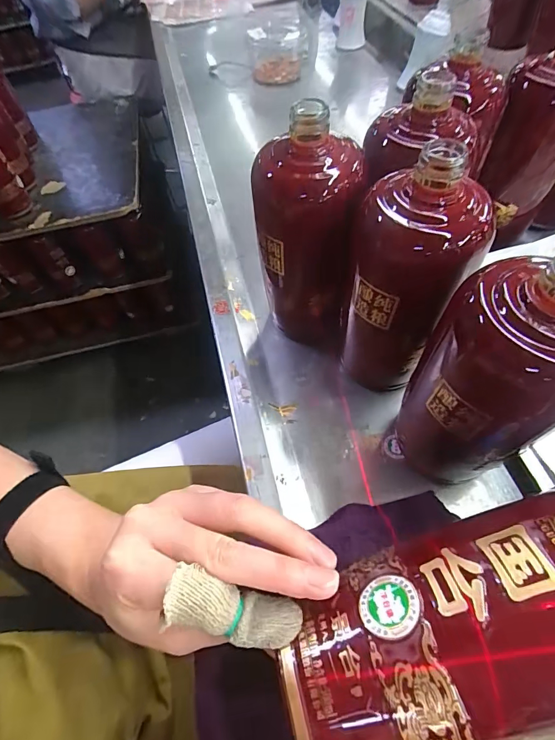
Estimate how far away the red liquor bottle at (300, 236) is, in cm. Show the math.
Endpoints: (308, 97), (306, 343)
Physical size ≈ 20.0 cm
Size in pixels = √((308 - 306)² + (343 - 97)²) = 246 px
Focal length ≈ 380 px
Distance from the camera = focal length · physical size / size in pixels = 380 · 20.0 / 246 = 30.9 cm
